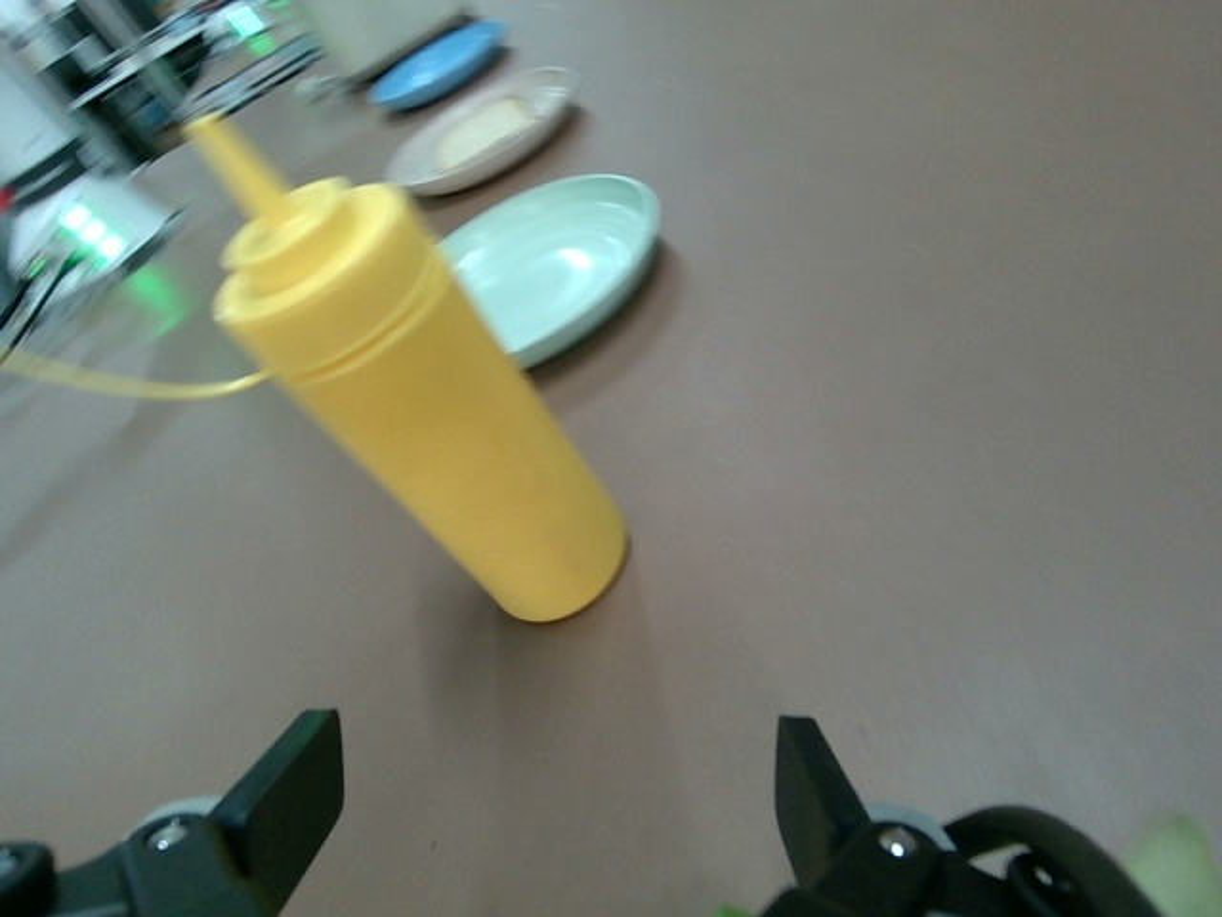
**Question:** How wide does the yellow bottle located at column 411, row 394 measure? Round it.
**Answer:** approximately 6 centimetres

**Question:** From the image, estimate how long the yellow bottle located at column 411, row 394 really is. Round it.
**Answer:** approximately 20 centimetres

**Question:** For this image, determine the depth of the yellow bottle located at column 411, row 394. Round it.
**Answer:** approximately 22 centimetres

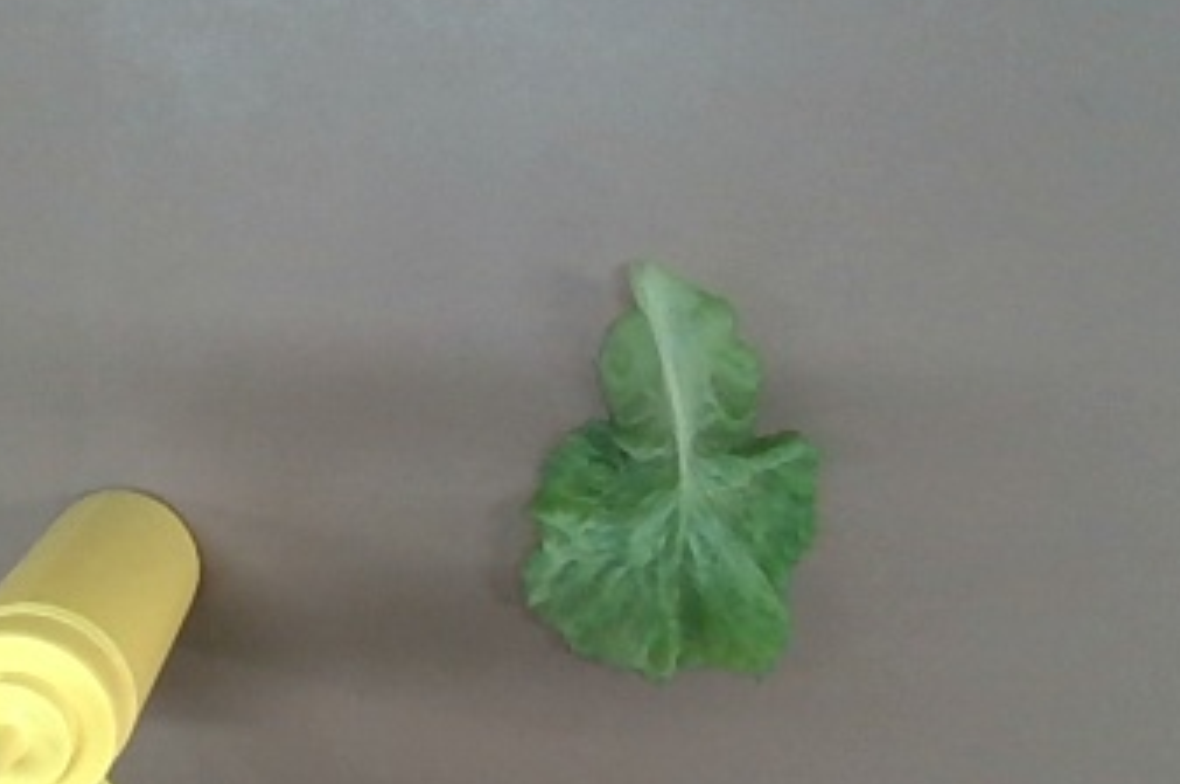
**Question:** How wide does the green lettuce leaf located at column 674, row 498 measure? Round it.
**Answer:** approximately 11 centimetres

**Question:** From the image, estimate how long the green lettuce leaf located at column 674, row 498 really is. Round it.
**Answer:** approximately 15 centimetres

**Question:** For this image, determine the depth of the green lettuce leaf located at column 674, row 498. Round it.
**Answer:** approximately 53 centimetres

